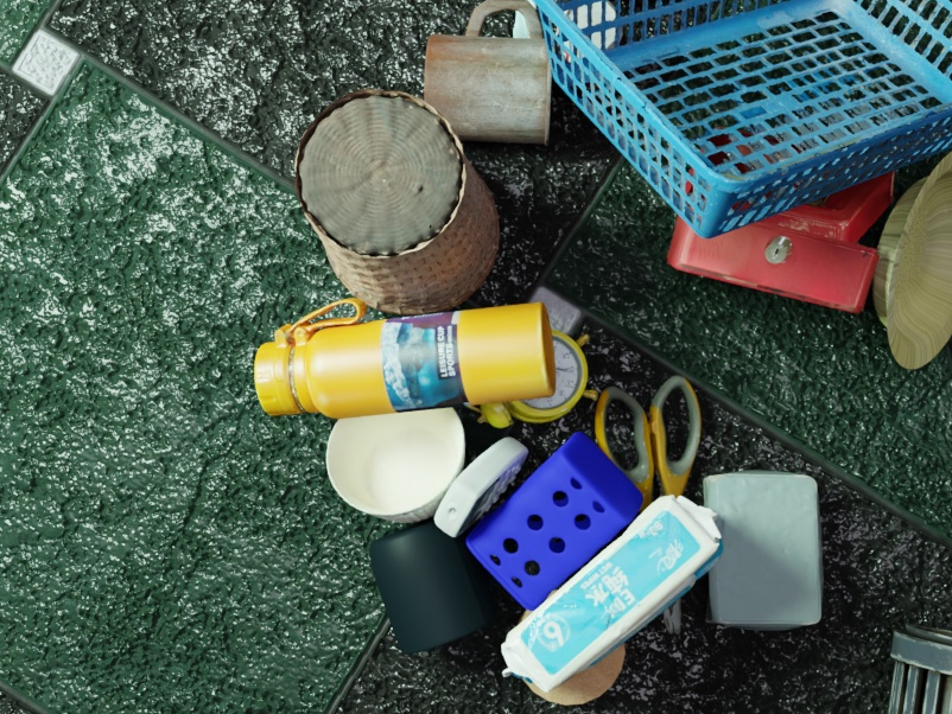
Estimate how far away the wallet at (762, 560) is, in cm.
92.5
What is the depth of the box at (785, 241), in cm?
89.9
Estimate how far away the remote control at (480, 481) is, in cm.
89.6
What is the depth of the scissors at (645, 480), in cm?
94.0
